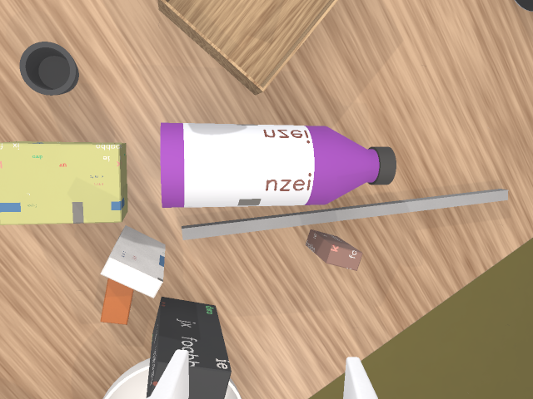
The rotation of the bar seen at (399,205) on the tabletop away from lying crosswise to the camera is 4 degrees.
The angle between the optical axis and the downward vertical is 15 degrees.
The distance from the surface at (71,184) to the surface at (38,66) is 9.3 cm.
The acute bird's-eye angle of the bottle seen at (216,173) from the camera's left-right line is 1 degree.
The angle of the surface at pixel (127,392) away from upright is 58 degrees.
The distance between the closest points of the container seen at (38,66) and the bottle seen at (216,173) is 6.3 cm.
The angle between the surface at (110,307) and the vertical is 90 degrees.
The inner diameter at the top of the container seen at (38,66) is 2.7 cm.
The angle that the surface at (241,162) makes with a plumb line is 82 degrees.
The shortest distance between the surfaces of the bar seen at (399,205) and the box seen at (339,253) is 0.6 cm.
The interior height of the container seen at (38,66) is 2.1 cm.
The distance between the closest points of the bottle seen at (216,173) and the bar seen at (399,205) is 1.6 cm.
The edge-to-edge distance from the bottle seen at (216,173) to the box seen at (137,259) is 3.0 cm.
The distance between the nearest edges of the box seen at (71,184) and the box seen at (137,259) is 1.1 cm.
